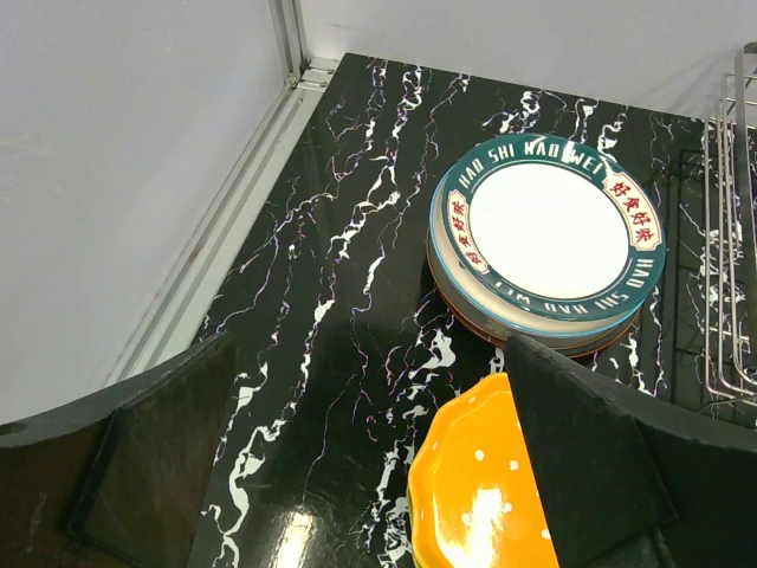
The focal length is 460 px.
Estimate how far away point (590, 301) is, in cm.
37.9
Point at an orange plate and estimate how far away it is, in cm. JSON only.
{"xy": [477, 515], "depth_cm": 33.4}
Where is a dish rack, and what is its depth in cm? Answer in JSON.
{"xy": [735, 241], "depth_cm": 50.4}
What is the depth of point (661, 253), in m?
0.40
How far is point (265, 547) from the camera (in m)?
0.36
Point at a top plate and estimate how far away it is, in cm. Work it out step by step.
Location: (550, 224)
Endpoints: (448, 174), (657, 279)
Apparent span = √((657 − 448)² + (279 − 174)²) = 234 px
Actual span ≈ 20.0 cm
Depth = focal length × actual span / apparent span = 460 × 20.0 / 234 = 39.3 cm
